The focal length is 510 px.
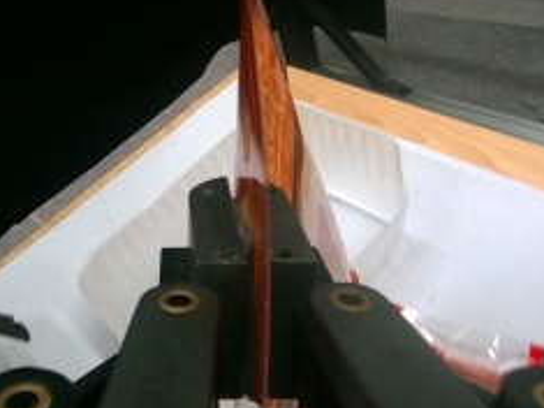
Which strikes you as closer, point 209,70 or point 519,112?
point 519,112

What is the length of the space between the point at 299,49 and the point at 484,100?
564 mm

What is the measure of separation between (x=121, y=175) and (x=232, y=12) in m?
1.236

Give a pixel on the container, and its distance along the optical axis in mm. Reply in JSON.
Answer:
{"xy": [163, 235], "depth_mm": 411}

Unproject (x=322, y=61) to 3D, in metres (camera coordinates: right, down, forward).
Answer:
(0.166, -0.487, 1.754)

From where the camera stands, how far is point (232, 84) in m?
0.638

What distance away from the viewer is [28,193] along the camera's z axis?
51.93 inches

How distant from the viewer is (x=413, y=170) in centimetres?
47.4

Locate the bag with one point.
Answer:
[267,121]

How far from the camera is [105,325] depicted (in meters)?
0.439

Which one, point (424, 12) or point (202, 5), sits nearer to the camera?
point (202, 5)

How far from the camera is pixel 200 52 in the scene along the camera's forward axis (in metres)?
1.620

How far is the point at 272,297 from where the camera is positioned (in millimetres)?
77

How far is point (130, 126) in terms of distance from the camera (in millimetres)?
1524

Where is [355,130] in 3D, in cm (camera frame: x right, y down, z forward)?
(6.2, -5.6, 40.0)

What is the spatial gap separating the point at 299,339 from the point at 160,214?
1.119 feet

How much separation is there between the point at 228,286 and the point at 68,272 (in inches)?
18.15

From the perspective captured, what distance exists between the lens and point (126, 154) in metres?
1.589

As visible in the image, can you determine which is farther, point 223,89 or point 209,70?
point 209,70
